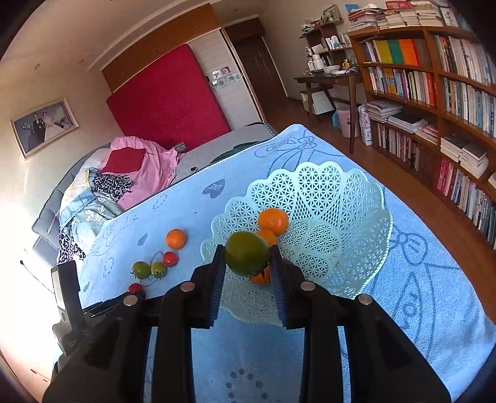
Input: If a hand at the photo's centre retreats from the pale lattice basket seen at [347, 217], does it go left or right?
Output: left
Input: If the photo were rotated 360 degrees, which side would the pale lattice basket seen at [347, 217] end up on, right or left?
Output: right
